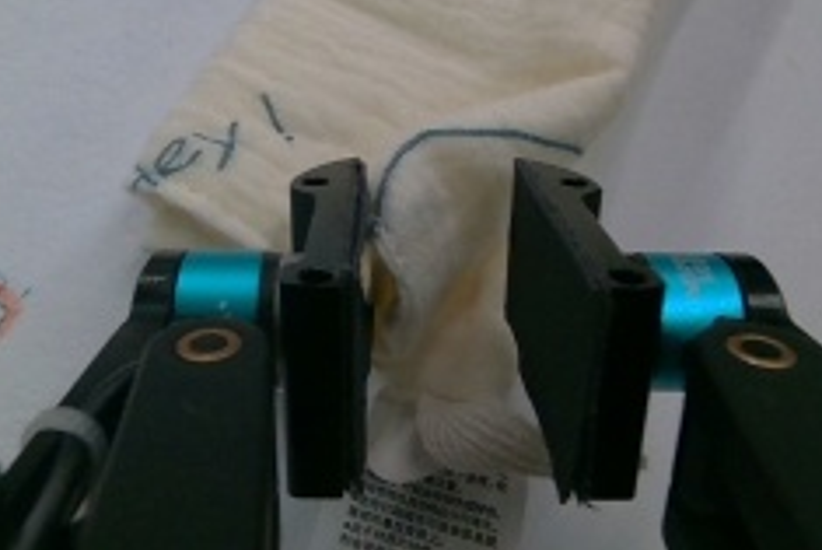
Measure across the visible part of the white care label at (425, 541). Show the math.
True span ≈ 2.9 cm
Edges: (313, 541), (515, 541)
Span in the image = 515 - 313 = 202 px
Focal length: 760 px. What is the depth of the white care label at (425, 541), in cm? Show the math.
Depth = focal length × true span / span in the image = 760 × 2.9 / 202 = 10.9 cm
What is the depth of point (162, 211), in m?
0.13
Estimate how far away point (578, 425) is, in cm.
7.4
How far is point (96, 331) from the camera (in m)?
0.12
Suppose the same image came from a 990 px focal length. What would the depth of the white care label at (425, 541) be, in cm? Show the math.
Depth = focal length × true span / span in the image = 990 × 2.9 / 202 = 14.2 cm
